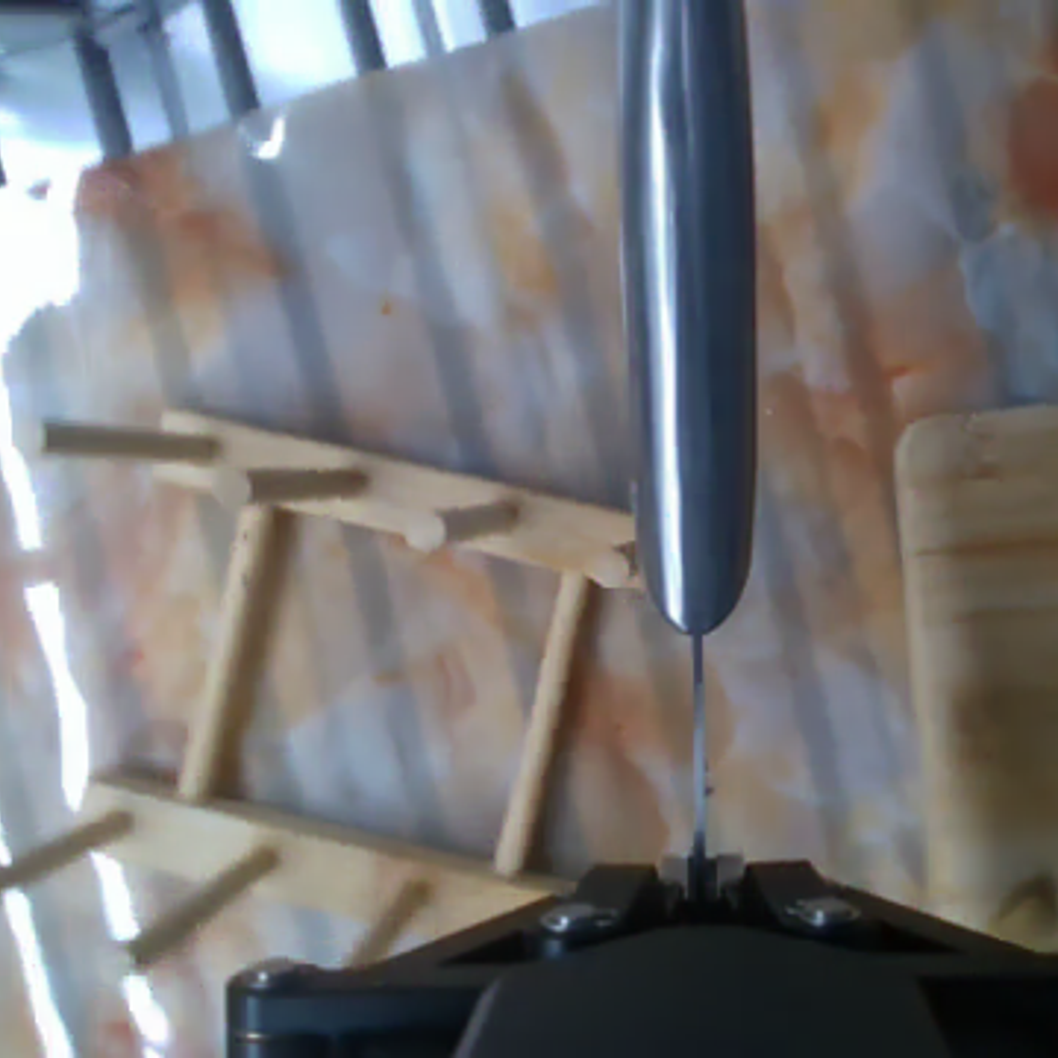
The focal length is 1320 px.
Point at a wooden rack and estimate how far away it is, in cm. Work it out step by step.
Location: (177, 827)
Edges: (242, 894), (348, 451)
Size in pixels = √((348 − 242)² + (894 − 451)²) = 456 px
True size ≈ 13.4 cm
Depth = focal length × true size ÷ size in pixels = 1320 × 13.4 ÷ 456 = 38.8 cm
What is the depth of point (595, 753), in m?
0.397
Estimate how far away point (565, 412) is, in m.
0.394
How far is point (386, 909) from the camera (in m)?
0.390
